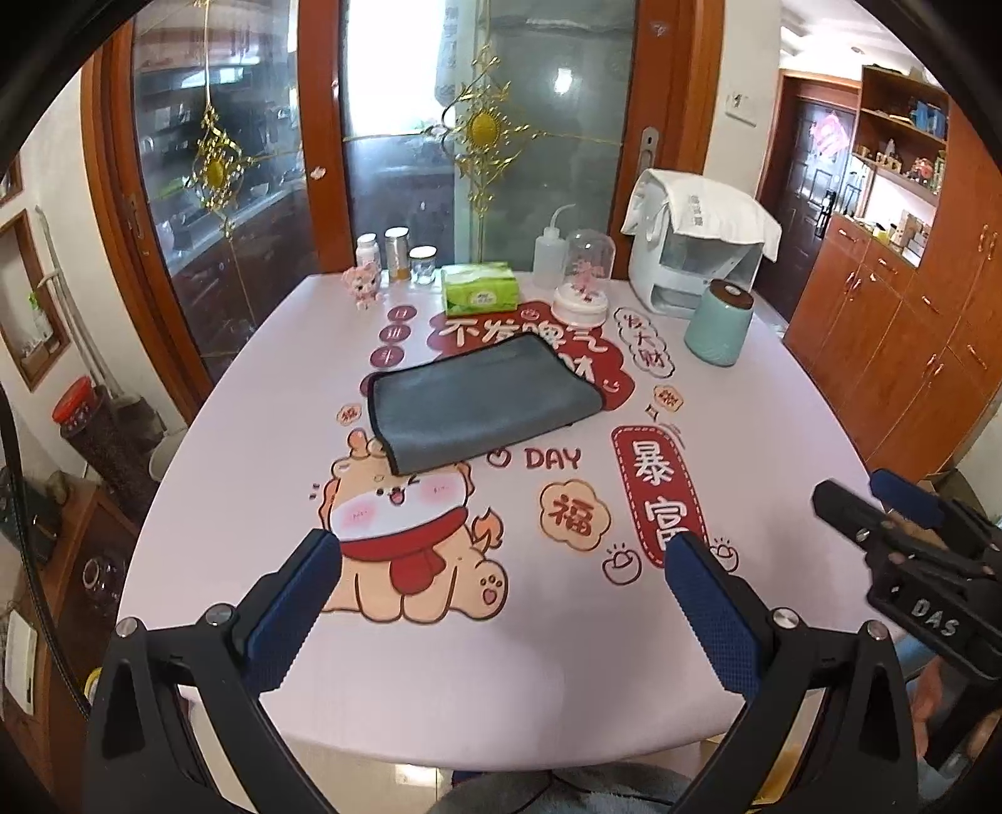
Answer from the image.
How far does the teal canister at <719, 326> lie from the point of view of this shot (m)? Roughly 0.58 metres from the viewpoint.
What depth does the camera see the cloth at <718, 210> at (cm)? 55 centimetres from the camera.
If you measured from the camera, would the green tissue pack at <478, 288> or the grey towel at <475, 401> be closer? The grey towel is in front.
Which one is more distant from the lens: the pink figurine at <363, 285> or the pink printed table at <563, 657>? Looks like the pink figurine.
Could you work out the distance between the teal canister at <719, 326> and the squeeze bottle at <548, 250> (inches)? Approximately 15 inches.
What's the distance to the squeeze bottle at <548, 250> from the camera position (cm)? About 72 centimetres.
